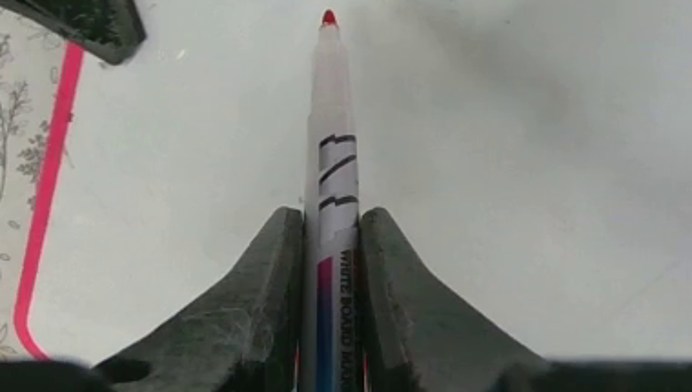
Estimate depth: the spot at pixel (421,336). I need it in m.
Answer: 0.086 m
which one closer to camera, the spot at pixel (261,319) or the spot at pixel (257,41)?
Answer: The spot at pixel (261,319)
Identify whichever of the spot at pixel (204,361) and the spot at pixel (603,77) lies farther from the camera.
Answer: The spot at pixel (603,77)
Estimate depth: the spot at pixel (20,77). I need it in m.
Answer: 0.382 m
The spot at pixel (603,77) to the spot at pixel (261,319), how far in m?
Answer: 0.136 m
